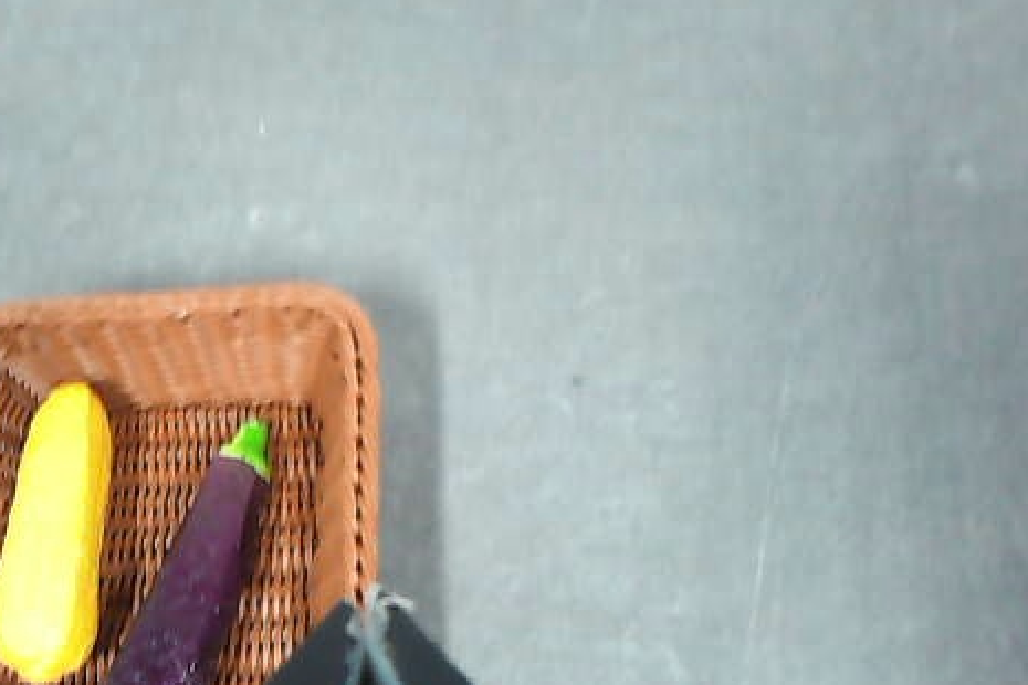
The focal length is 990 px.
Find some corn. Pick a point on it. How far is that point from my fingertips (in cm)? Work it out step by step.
Where the fingertips would meet: pixel (376, 622), depth ≈ 13.4 cm
Corn: pixel (51, 535), depth ≈ 41.2 cm
Forward = object depth − fingertip depth = 41.2 − 13.4 = 27.8 cm
Right of the fingertips ≈ -13.4 cm
Down from the fingertips ≈ 1.8 cm
Total distance = √(forward² + right² + down²) = √(27.8² + (-13.4)² + 1.8²) = 30.9 cm
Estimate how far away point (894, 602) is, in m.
0.42
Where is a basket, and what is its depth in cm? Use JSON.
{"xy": [354, 376], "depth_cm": 41.0}
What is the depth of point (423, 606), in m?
0.44
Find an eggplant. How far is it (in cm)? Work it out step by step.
Location: (177, 619)
Edge pixels: (138, 616), (219, 646)
Apparent size = √((219 − 138)² + (646 − 616)²) = 86 px
True size ≈ 3.4 cm
Distance = focal length × true size / apparent size = 990 × 3.4 / 86 = 39.1 cm
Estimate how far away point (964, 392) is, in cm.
45.2
